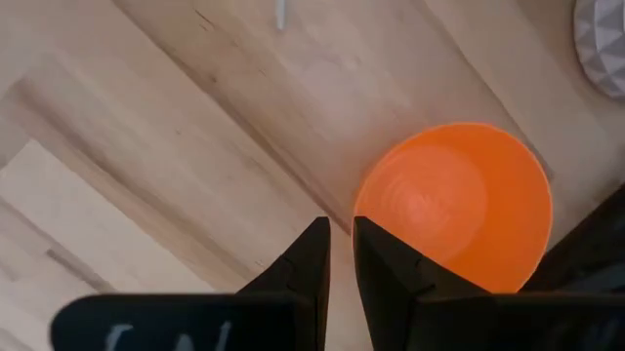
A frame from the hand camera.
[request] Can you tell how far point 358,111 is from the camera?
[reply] ~8 inches
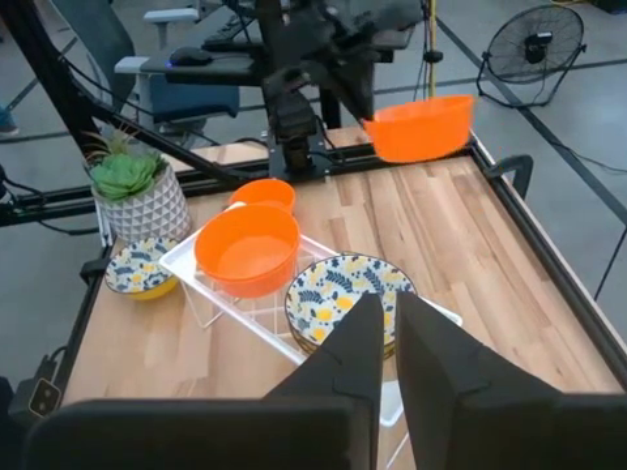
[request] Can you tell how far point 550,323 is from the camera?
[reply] ~23 inches
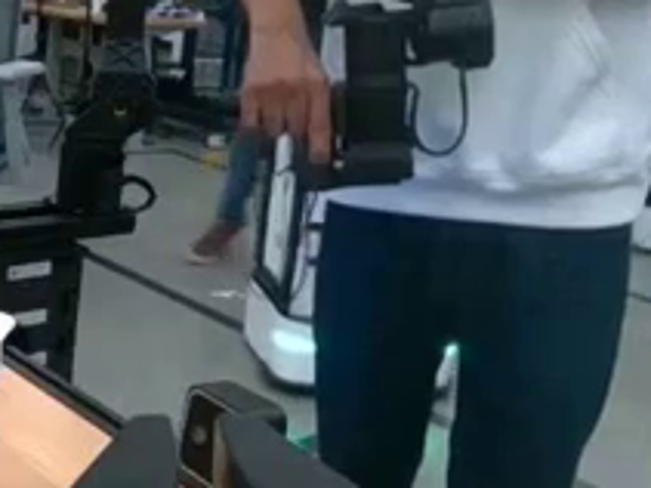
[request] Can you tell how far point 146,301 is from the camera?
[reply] ~123 inches
